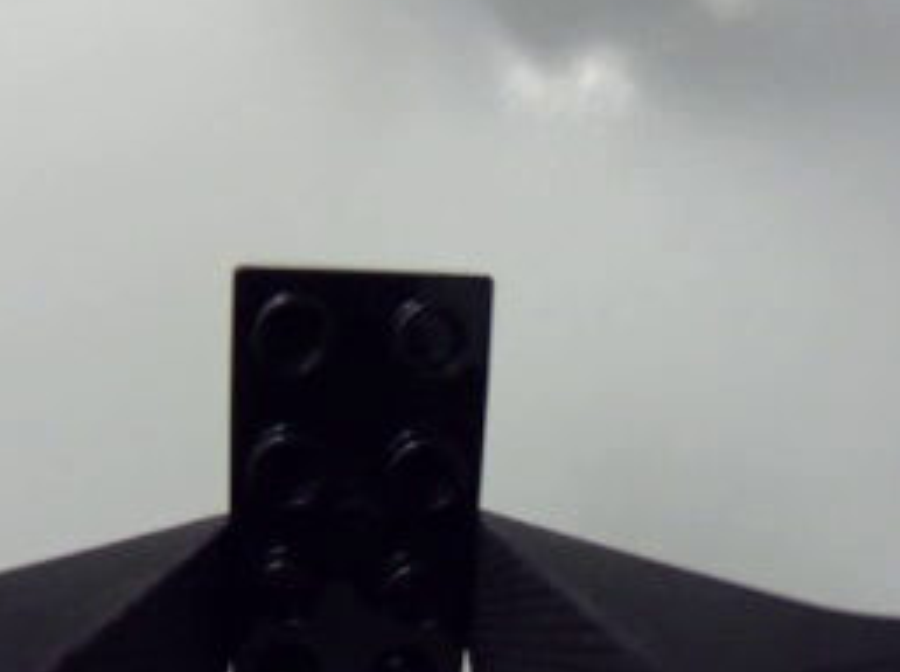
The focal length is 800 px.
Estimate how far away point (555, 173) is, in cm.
23.0
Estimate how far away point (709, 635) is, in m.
0.049
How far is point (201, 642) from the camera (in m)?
0.082
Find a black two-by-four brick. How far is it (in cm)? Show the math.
Pixel: (365, 463)
Edges: (231, 495), (476, 507)
Size in the image = sqrt((476 - 231)^2 + (507 - 495)^2) = 245 px
True size ≈ 3.1 cm
Depth = focal length * true size / size in the image = 800 * 3.1 / 245 = 10.1 cm
